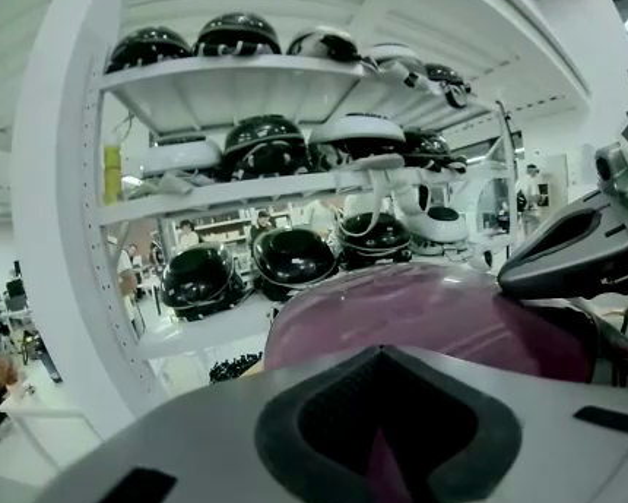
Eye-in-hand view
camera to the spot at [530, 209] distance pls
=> 246.1 cm
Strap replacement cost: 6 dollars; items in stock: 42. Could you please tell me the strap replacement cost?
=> The strap replacement cost is 6 dollars.
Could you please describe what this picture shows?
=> A wide-angle view from a gripper shows a glossy purplish rounded object up close, with white shelves of black and white helmet-like objects behind it and a few people in a bright room.
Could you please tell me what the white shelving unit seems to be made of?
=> Painted metal
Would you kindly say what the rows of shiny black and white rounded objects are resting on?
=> The white shelves
